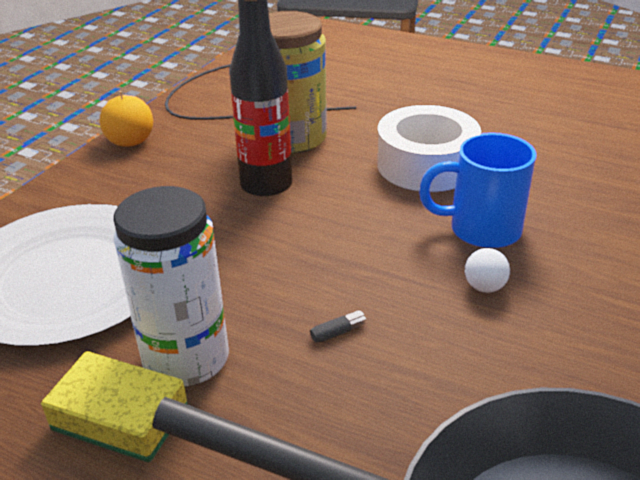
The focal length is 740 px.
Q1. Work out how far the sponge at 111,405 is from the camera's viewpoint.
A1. 54.4 cm

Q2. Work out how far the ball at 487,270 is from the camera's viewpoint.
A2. 66.0 cm

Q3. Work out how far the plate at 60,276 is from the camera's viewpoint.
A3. 71.0 cm

